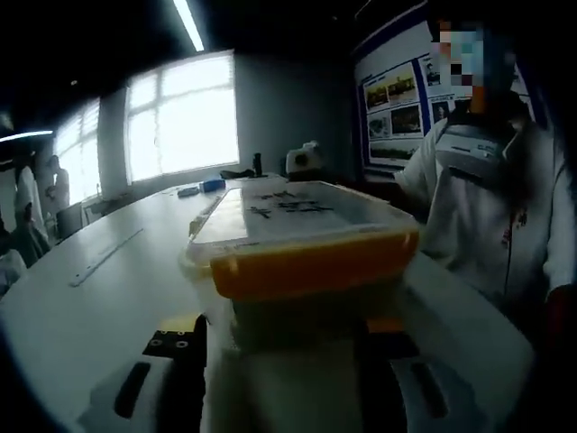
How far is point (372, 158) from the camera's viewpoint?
2.05 m

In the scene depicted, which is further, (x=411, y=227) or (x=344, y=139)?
(x=344, y=139)

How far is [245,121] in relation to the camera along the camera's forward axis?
2159mm

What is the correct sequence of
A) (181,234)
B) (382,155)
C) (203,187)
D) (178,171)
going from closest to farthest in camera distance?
1. (181,234)
2. (203,187)
3. (382,155)
4. (178,171)

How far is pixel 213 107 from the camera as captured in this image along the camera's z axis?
2047mm

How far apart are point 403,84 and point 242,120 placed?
1.95 m

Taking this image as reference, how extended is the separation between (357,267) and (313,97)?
106.33 inches

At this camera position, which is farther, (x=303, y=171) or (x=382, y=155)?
(x=382, y=155)

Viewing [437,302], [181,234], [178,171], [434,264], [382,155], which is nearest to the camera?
[437,302]

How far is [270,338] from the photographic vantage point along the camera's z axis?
0.13 m

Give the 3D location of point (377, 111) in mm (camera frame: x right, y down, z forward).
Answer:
(1038, -1336, 1697)

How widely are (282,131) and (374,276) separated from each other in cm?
251.4

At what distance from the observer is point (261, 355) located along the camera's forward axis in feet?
0.39

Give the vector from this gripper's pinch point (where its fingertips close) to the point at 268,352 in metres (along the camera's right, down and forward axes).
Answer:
(-0.011, 0.043, -0.002)

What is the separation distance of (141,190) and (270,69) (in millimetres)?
2520

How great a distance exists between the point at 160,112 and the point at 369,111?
9.222 ft

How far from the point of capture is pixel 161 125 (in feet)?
6.55

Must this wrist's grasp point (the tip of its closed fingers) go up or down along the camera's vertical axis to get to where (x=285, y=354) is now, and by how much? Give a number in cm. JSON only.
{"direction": "down", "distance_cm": 4.3}

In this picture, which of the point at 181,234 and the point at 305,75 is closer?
the point at 181,234

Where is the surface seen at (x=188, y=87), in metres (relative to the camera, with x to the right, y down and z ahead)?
(-1.362, -1.971, 1.875)

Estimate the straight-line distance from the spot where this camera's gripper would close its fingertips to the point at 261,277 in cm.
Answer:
5.5

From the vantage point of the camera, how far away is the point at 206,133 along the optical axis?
216.1 centimetres

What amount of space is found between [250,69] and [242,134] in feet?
3.27

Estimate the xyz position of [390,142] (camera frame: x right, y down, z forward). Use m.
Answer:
(1.097, -0.899, 1.642)

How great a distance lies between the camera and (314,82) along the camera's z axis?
6.632 ft

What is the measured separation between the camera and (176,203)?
75.3 centimetres

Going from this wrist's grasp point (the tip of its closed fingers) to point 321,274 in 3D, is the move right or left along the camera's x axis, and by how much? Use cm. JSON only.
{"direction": "right", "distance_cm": 1.8}
